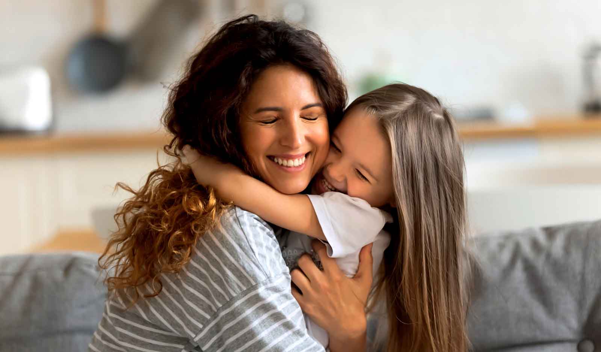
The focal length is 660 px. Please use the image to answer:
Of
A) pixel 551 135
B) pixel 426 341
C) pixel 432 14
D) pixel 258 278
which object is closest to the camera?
pixel 258 278

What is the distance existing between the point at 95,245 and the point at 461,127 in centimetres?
204

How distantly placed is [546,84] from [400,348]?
3126 mm

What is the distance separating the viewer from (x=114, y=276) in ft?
4.64

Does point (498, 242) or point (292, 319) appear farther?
point (498, 242)

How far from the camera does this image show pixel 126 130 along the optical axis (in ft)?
13.6

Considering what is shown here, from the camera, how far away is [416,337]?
1357 millimetres

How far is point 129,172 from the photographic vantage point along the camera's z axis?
3.65 m

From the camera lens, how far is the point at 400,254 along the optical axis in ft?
4.41

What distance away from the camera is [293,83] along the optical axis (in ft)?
4.14

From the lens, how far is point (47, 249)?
2025mm

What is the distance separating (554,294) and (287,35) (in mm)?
775

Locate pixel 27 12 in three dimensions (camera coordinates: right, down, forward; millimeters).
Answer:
(-1714, -1030, 4172)

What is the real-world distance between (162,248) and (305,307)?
0.31 m

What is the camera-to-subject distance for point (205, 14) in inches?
161

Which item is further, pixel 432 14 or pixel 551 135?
pixel 432 14

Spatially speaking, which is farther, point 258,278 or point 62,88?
point 62,88

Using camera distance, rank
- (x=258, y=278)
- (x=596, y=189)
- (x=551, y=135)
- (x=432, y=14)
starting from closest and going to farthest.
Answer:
(x=258, y=278), (x=596, y=189), (x=551, y=135), (x=432, y=14)

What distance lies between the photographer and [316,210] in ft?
4.19

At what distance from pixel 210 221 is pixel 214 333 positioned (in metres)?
0.19

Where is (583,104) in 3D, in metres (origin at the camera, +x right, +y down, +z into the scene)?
(1.68, -0.42, 3.94)

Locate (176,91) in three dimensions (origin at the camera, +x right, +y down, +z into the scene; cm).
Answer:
(-24, -17, 131)

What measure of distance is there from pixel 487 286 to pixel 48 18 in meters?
3.60
